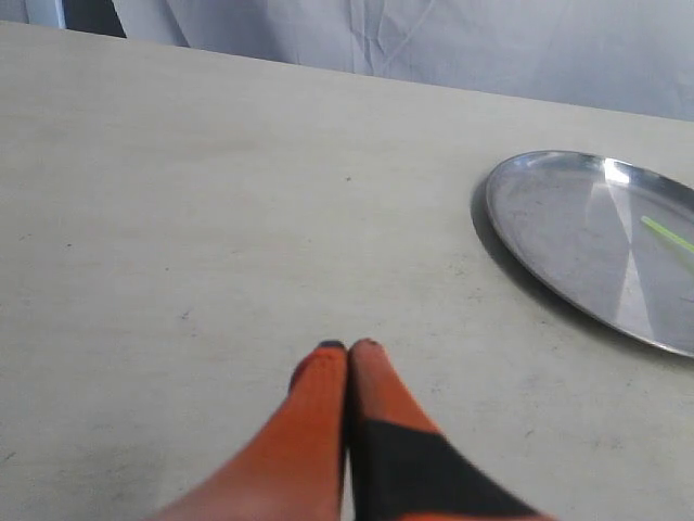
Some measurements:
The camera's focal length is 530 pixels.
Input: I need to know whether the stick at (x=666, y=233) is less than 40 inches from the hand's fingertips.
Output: yep
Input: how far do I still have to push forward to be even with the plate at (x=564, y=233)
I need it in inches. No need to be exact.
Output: 11
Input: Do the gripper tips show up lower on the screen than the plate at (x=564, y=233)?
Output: yep
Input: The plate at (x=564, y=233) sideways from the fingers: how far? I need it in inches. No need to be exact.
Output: right by 6
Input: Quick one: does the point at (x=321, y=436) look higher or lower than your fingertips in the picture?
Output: lower
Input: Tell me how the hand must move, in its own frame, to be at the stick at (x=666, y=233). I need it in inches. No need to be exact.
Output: right by 10 / down by 3 / forward by 12
